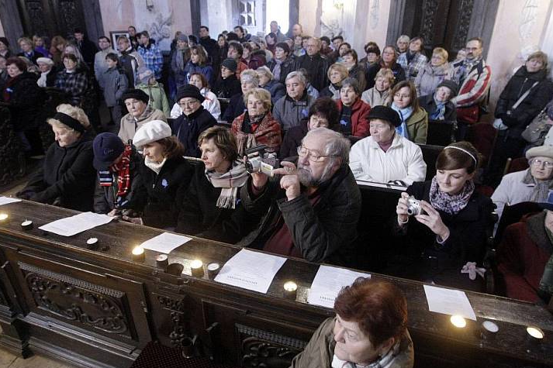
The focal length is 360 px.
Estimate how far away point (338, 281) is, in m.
1.631
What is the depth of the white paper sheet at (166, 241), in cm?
195.8
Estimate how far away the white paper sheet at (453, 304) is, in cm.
152.1
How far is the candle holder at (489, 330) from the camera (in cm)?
135.3
